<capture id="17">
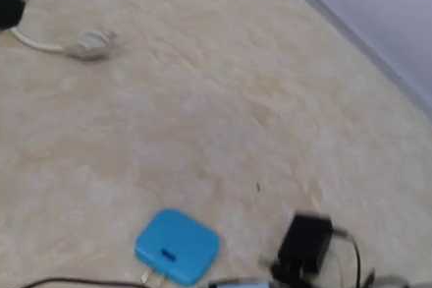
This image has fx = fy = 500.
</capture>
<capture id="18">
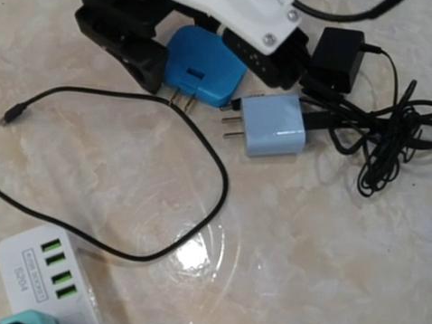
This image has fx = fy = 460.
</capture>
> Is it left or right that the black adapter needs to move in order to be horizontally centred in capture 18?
Left.
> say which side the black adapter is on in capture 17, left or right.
Right.
